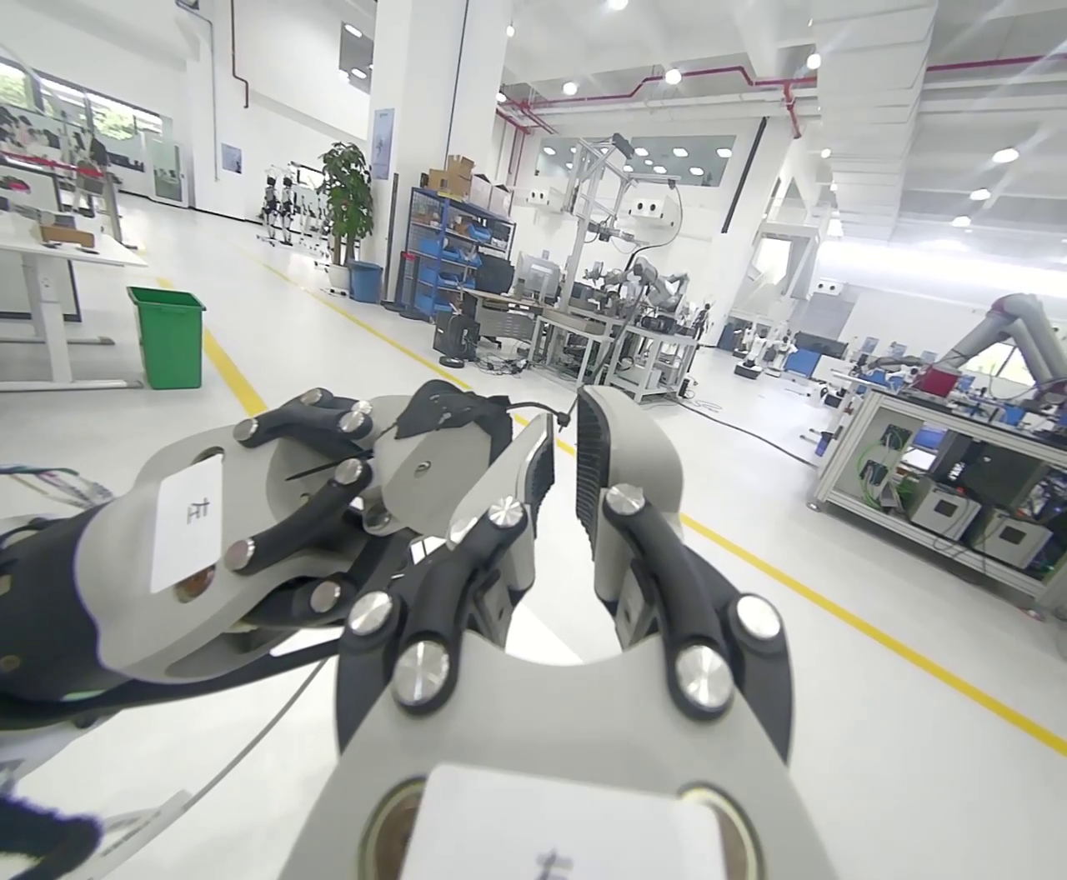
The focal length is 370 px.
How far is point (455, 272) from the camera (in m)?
4.65
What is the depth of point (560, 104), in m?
6.63
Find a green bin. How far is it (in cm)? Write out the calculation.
Location: (168, 337)
Edges: (166, 289), (166, 389)
Span in pixels = 389 - 289 = 100 px
Actual span: about 54.3 cm
Depth = focal length * actual span / span in pixels = 370 * 54.3 / 100 = 200.9 cm
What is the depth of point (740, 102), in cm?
554.3
